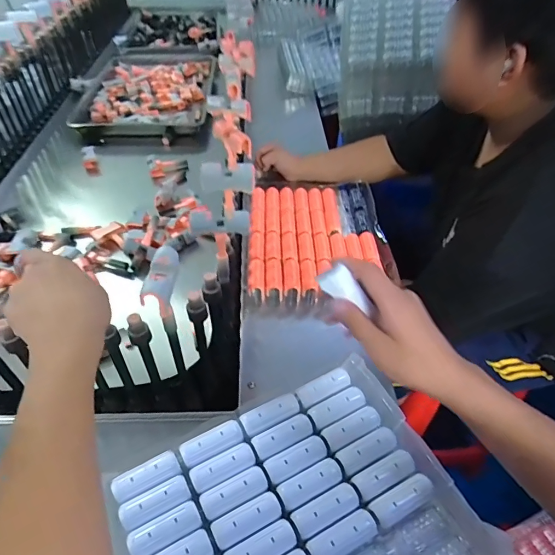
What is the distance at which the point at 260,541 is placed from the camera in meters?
0.402

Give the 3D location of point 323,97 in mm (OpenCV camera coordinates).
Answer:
(158, -626, 1477)

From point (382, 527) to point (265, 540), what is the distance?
0.422 feet

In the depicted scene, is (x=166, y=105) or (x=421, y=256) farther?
(x=166, y=105)

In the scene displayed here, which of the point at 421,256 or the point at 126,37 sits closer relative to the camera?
the point at 421,256

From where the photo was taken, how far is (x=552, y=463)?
349mm

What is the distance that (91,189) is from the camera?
57.14 inches

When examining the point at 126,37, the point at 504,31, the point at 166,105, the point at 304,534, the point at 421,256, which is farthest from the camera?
the point at 126,37

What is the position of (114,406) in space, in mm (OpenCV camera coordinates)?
(-246, 194, 588)

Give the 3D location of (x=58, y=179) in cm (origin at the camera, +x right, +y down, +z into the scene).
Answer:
(-72.3, -32.0, 133.5)

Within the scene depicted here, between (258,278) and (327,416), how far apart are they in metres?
0.311

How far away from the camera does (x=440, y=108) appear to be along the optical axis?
0.905 m

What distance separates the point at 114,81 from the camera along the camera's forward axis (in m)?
1.482

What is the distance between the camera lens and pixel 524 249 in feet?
2.273

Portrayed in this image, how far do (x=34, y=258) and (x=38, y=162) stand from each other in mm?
1003

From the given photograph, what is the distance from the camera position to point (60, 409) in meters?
0.281

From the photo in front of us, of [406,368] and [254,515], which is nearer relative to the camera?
[406,368]

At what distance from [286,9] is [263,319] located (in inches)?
80.14

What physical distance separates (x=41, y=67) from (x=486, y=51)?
1274mm

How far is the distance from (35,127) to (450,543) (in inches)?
56.02

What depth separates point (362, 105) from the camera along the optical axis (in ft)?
3.827

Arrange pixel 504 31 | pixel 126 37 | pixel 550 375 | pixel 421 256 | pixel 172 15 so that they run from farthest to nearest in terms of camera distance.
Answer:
pixel 172 15 → pixel 126 37 → pixel 421 256 → pixel 550 375 → pixel 504 31

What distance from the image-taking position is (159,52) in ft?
5.768
